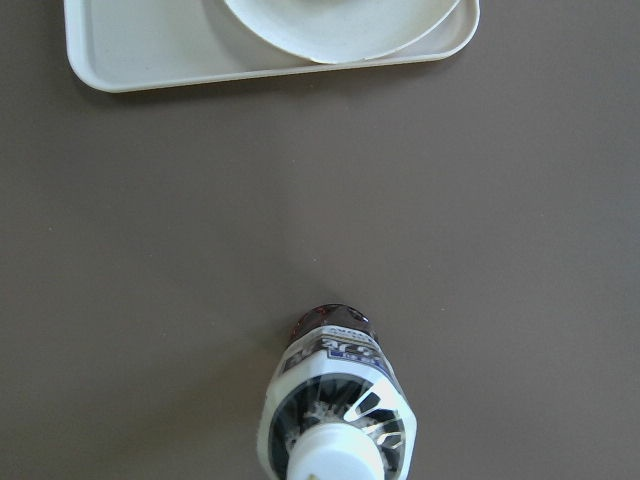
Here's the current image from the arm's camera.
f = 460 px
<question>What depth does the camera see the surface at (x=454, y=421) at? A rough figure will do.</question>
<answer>~34 centimeters</answer>
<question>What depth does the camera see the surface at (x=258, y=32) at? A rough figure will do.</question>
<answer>~33 centimeters</answer>
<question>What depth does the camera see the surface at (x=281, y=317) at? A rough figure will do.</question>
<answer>~35 centimeters</answer>
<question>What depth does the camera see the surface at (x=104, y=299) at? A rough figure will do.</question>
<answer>~35 centimeters</answer>
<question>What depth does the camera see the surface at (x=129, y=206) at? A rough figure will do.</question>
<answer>~36 centimeters</answer>
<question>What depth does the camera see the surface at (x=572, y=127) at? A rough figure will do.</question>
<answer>~35 centimeters</answer>
